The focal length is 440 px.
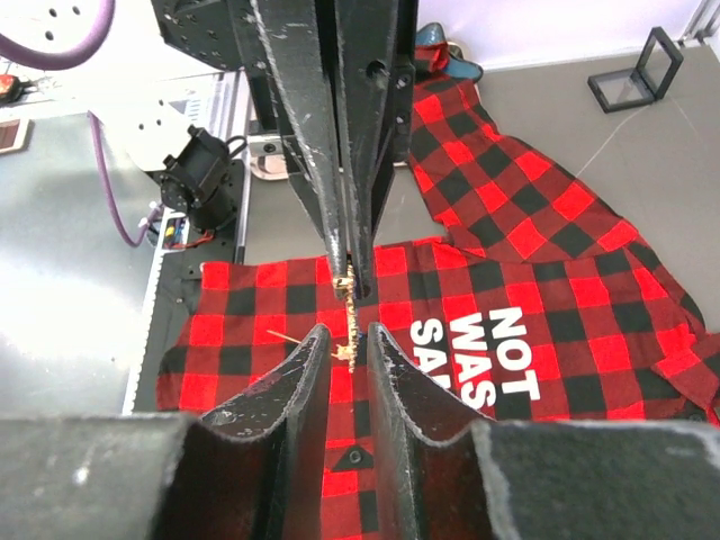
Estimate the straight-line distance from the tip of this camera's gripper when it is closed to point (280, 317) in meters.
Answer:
0.411

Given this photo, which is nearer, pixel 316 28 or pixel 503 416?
pixel 316 28

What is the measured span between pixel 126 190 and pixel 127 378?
30.4 cm

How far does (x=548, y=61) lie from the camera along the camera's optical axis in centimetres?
69.3

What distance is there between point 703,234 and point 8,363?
88.5 cm

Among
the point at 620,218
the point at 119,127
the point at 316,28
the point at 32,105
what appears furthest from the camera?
the point at 32,105

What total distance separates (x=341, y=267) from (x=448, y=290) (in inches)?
15.30

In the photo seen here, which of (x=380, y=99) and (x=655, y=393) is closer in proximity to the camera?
(x=380, y=99)

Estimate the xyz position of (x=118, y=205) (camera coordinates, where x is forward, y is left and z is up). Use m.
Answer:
(0.665, 0.367, 0.104)

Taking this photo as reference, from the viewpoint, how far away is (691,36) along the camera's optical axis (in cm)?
69.8

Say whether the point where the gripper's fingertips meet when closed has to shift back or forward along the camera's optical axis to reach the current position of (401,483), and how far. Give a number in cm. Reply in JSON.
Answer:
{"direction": "back", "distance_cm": 8.4}

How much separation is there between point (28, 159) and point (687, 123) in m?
1.022

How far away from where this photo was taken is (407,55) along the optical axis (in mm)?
187

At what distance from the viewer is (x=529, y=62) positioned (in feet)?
2.288

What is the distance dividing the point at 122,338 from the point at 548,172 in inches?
23.31

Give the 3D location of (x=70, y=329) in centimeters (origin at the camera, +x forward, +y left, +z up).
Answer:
(57.5, 38.1, -7.3)

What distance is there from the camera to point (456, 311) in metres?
0.521

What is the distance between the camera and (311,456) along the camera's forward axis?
3.68 inches

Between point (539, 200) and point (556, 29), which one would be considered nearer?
point (539, 200)

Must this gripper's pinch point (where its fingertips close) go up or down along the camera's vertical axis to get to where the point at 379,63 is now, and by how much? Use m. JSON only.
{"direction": "up", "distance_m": 0.095}

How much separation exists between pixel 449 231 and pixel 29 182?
672 millimetres

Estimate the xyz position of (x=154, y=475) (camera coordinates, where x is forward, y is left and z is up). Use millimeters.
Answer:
(31, 15, -14)

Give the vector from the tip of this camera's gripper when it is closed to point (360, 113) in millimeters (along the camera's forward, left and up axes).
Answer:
(9, -4, 78)

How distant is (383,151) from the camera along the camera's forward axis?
189mm

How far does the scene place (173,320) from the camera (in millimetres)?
559

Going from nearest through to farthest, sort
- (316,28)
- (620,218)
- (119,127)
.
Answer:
1. (316,28)
2. (119,127)
3. (620,218)

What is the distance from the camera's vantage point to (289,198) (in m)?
0.630
